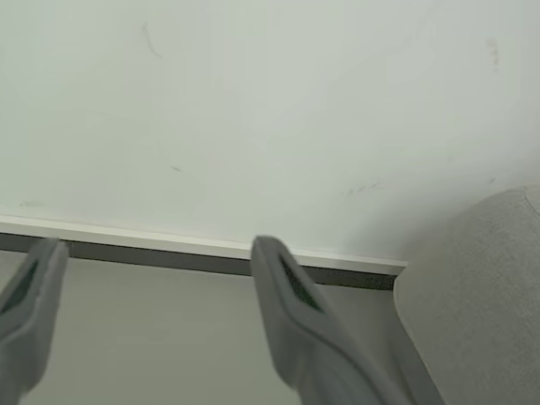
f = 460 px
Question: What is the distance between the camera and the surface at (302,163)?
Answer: 69.1 cm

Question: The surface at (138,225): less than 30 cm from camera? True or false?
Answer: false

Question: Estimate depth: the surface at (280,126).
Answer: 64.4 cm

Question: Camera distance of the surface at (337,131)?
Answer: 67.2 cm

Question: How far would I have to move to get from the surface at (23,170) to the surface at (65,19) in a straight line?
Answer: 22.2 cm

